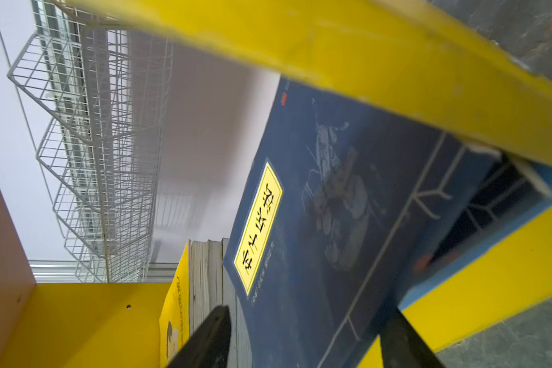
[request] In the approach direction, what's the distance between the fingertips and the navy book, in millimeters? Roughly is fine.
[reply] 19
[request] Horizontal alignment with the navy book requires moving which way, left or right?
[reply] right
